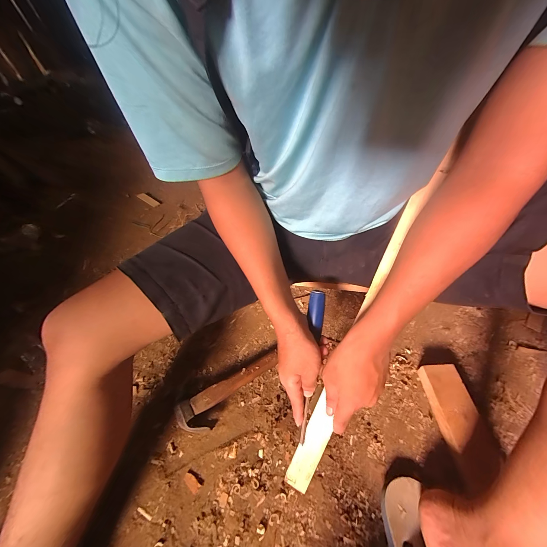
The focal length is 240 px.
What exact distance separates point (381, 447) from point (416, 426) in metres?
0.073

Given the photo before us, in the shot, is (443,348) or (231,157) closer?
(231,157)

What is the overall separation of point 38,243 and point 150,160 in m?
0.783

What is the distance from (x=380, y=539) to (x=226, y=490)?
22.9cm

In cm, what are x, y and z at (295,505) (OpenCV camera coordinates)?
(3.2, 34.2, 34.7)

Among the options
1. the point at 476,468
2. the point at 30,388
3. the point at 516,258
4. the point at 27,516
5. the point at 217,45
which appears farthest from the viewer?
the point at 30,388

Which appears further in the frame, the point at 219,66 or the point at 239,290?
the point at 239,290

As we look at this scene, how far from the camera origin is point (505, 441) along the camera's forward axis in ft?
1.267

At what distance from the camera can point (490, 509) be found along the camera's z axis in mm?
262

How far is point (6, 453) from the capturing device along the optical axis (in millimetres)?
388

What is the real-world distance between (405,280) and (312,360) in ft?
0.487

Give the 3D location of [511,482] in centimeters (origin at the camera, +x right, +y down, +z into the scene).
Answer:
(25.5, 22.3, 25.2)

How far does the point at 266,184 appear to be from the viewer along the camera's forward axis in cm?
32.3

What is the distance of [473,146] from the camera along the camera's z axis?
203mm

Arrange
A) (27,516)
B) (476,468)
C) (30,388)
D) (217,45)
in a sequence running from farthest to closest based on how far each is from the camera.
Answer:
(30,388)
(476,468)
(27,516)
(217,45)

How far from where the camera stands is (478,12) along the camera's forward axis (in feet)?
0.461

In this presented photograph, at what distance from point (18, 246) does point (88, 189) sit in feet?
1.877

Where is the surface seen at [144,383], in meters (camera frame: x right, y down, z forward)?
(-0.249, 0.211, 0.454)

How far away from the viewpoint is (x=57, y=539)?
0.262 metres

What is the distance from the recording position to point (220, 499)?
0.351 m

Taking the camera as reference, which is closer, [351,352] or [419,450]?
[351,352]

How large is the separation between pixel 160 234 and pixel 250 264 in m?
0.579

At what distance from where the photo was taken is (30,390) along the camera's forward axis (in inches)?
17.74
